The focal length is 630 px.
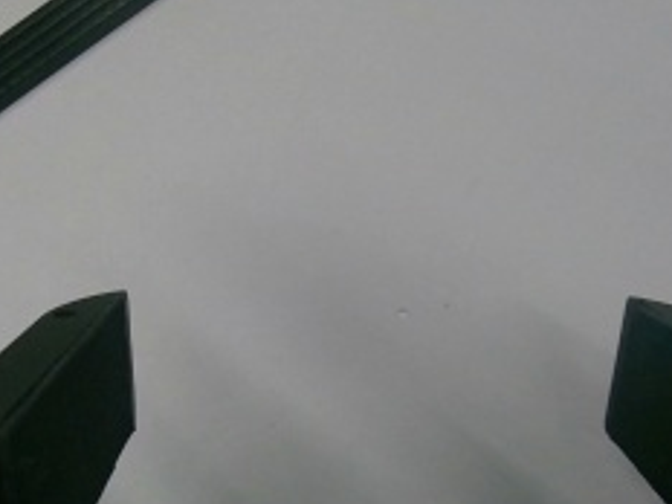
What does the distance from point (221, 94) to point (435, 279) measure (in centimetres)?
8.5

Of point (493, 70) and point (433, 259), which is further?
point (493, 70)

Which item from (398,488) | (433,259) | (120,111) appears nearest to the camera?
(398,488)

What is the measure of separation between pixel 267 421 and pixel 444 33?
12.8cm

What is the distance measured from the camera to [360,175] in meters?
0.165

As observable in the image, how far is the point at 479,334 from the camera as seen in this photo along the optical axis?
140mm

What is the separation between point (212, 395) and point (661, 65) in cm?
15.1

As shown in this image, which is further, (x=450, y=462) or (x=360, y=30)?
(x=360, y=30)

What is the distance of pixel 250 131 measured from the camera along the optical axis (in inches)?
6.91

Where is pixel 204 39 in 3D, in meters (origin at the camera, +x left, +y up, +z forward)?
(0.041, 0.066, 0.198)

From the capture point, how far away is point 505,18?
19.5 centimetres

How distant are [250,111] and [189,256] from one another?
50 millimetres

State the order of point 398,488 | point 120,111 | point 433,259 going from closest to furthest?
point 398,488, point 433,259, point 120,111

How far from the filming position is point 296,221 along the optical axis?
0.520 ft

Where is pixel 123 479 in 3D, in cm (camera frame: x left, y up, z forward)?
(4.4, -4.7, 12.6)

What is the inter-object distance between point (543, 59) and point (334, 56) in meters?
0.060

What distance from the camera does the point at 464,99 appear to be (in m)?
0.178

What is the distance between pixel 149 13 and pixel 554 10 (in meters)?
0.128

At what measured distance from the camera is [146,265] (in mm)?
154

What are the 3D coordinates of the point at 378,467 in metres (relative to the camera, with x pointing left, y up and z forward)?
(-0.008, -0.043, 0.125)

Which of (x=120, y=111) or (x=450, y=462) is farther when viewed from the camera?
(x=120, y=111)

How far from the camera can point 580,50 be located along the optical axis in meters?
0.186

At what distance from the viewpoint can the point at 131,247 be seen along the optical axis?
15.6cm
